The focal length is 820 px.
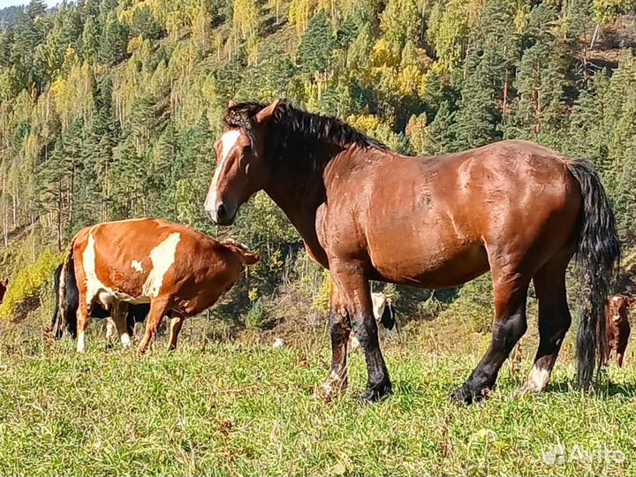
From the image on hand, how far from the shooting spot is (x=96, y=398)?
691cm

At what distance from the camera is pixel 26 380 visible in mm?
7797

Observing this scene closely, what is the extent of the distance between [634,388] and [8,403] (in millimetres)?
5311

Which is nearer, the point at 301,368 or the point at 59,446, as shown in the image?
the point at 59,446

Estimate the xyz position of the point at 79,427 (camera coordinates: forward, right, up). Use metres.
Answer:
(6.09, -1.77, -1.40)

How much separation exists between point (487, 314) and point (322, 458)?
183 ft

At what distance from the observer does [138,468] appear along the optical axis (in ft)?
17.0

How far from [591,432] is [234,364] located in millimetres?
4136

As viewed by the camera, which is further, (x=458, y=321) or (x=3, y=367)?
(x=458, y=321)

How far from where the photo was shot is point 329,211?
23.5 feet

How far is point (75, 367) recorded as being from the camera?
847cm

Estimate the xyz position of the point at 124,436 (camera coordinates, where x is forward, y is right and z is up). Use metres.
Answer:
(5.75, -1.35, -1.39)

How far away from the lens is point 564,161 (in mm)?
6344

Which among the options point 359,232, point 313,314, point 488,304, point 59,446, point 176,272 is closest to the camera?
point 59,446

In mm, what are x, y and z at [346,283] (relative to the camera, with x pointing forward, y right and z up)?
(6945, 243, -377)

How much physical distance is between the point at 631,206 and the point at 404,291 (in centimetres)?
1998

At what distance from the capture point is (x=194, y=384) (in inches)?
291

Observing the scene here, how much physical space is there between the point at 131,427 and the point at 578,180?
3.81 metres

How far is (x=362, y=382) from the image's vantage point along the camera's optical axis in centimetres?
759

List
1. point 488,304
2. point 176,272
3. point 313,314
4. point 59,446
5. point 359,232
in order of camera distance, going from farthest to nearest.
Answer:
1. point 313,314
2. point 488,304
3. point 176,272
4. point 359,232
5. point 59,446

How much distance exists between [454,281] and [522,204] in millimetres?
992

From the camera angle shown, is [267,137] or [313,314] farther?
[313,314]

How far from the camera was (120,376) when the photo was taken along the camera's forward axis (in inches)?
311
